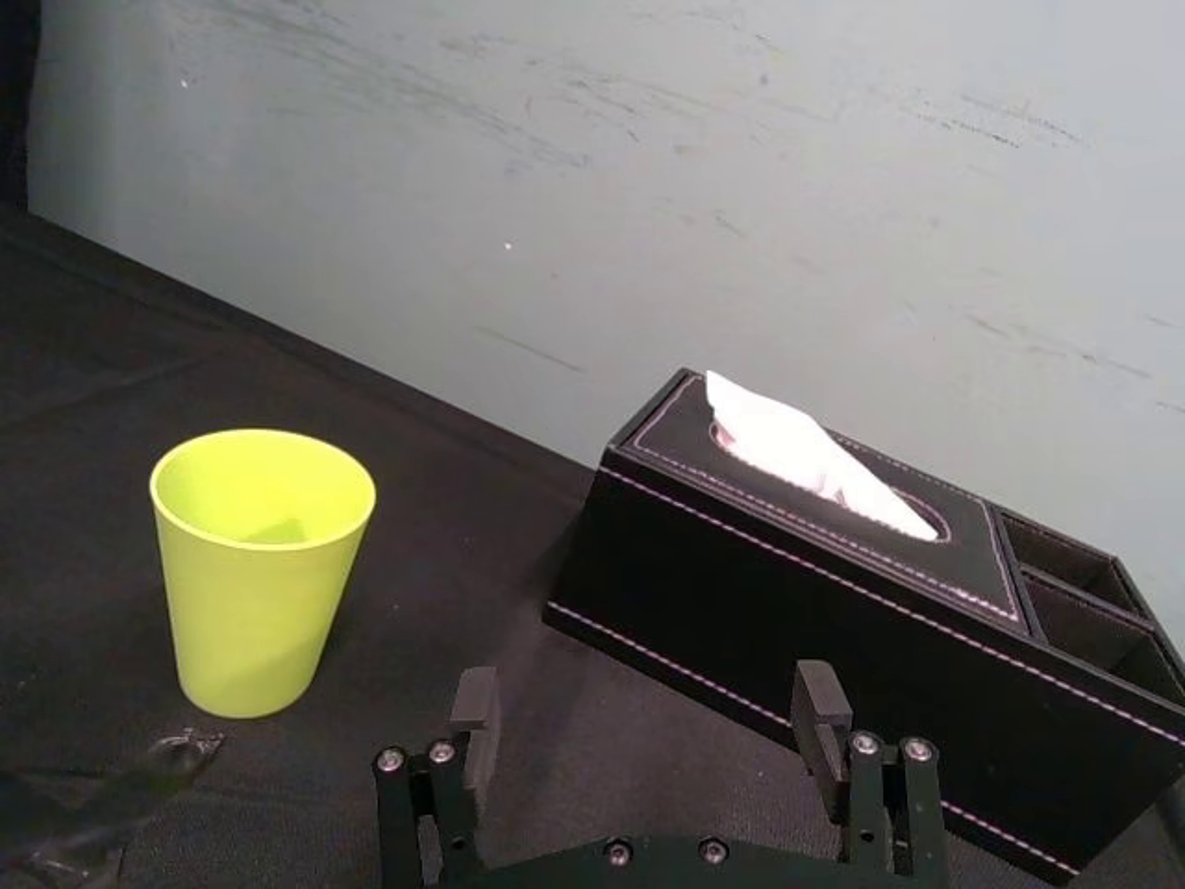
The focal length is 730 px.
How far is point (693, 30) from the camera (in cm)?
58.2
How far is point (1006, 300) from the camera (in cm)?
57.4
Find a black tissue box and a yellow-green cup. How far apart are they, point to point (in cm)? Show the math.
Black tissue box: pixel (1002, 639), depth ≈ 25.9 cm
Yellow-green cup: pixel (261, 508), depth ≈ 25.6 cm
Offset in the image plane ≈ 26.7 cm
Depth offset = 25.9 - 25.6 = 0.3 cm
Distance = √(offset in the image plane² + depth offset²) = √(26.7² + 0.3²) = 26.7 cm
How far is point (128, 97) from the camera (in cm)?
78.4
